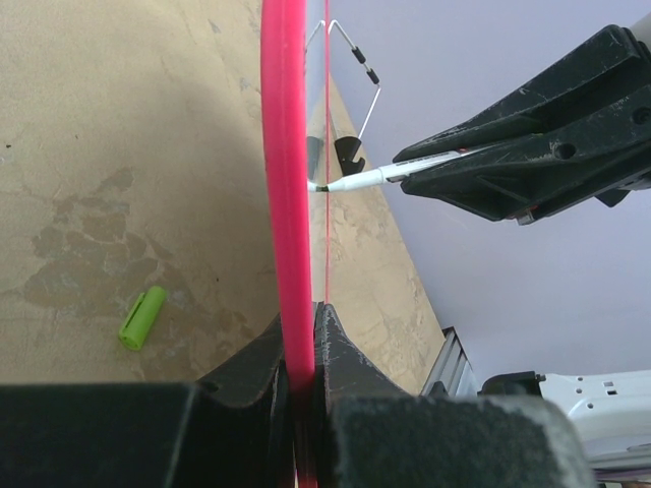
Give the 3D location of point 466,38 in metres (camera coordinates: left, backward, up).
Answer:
(-0.231, -0.676, 0.360)

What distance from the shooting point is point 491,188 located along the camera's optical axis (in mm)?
236

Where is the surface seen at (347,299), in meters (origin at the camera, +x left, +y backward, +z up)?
(-0.018, -0.479, -0.063)

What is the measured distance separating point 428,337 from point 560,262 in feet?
0.864

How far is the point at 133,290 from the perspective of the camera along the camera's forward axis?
0.248m

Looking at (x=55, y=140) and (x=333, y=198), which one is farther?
(x=333, y=198)

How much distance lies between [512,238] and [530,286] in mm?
92

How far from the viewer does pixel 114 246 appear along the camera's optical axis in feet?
0.814

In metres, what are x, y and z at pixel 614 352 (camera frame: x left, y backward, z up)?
(-0.485, -0.672, -0.180)

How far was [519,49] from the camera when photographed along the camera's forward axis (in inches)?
25.46

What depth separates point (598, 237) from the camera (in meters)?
0.649

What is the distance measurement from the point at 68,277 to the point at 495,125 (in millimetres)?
247

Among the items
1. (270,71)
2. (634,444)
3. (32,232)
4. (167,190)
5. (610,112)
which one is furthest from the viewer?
(634,444)

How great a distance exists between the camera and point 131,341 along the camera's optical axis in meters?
0.227

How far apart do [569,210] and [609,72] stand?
0.536 metres

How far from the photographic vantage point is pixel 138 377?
0.230m

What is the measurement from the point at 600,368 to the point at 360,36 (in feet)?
2.445

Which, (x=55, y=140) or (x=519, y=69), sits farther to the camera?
(x=519, y=69)

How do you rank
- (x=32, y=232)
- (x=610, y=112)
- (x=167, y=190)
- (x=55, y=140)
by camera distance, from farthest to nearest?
(x=167, y=190) > (x=55, y=140) > (x=32, y=232) > (x=610, y=112)

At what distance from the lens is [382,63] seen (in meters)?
0.742

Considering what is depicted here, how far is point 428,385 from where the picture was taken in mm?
582

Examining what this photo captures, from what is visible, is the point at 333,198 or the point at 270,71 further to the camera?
the point at 333,198

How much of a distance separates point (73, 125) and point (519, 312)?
0.723 m
